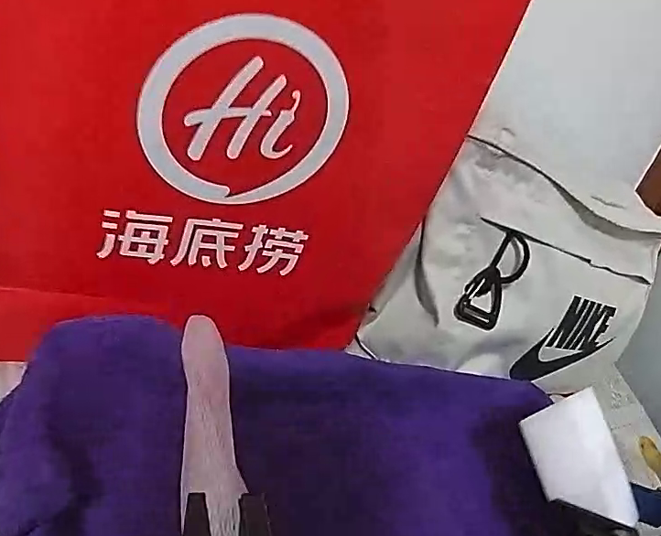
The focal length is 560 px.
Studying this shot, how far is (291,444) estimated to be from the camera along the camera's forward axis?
293 mm

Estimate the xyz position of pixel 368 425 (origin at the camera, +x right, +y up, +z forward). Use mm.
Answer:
(24, -92, 325)

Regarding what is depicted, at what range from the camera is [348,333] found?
0.337 meters

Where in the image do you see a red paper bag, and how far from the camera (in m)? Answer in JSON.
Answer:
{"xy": [212, 98], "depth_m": 0.208}

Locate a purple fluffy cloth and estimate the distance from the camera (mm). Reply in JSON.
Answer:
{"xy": [366, 465], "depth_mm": 306}

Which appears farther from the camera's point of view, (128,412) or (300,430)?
(300,430)

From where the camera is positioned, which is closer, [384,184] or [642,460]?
[384,184]

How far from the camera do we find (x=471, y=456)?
34.1 cm

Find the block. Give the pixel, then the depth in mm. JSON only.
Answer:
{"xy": [577, 465], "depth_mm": 253}

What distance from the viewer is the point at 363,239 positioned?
28.6 centimetres

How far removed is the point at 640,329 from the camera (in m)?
0.696

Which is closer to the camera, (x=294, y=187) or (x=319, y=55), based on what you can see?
(x=319, y=55)

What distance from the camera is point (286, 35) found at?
0.201 m

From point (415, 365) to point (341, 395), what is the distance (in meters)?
0.058

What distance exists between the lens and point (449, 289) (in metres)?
0.350

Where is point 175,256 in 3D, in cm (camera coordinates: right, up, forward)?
(-7.0, 0.6, 25.0)

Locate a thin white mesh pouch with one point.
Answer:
(206, 409)

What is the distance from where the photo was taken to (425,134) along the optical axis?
25.7cm

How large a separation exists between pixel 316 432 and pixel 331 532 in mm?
61

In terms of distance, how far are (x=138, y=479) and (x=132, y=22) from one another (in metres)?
0.195

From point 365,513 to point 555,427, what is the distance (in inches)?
4.36
